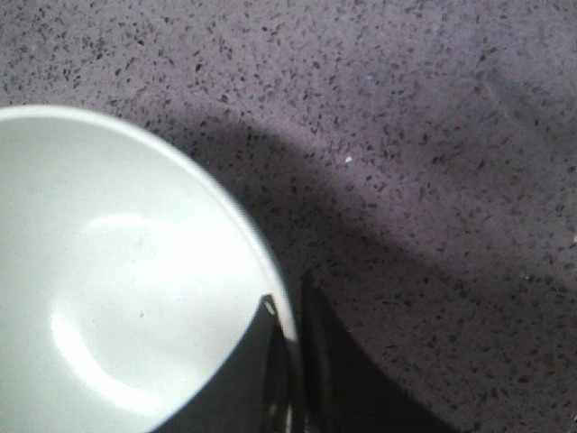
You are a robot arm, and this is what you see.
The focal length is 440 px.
**Question:** I wonder if the point at (407, 407) is further away from the camera than the point at (306, 207). Yes or no?
**Answer:** No

**Question:** depth of the point at (371, 244)
No need to be exact. Say it as you would aloud.
**Answer:** Fifteen centimetres

**Question:** I'd like to know the distance between the point at (20, 361) and the point at (552, 76). No need to be exact. Say it as you would aloud.
**Answer:** Twenty-one centimetres

**Question:** Could you work out the distance between the point at (407, 407) and the point at (306, 207)? No need to be exact. Say it as you would aloud.
**Answer:** Ten centimetres

**Question:** Compute the depth of the point at (386, 252) in camera coordinates. No need to be exact. Say it as you would aloud.
**Answer:** Fifteen centimetres

**Question:** Tell me how far into the scene the point at (552, 76) sits, measured from the camera. No need to be exact. Say it as you would aloud.
**Answer:** Fifteen centimetres

**Question:** Give the depth of the point at (18, 262) relative to the camera. No need to be exact. Say it as you would aloud.
**Answer:** Sixteen centimetres

**Question:** Quick one: depth of the point at (20, 361)? No need to be exact. Say it as you would aloud.
**Answer:** Sixteen centimetres

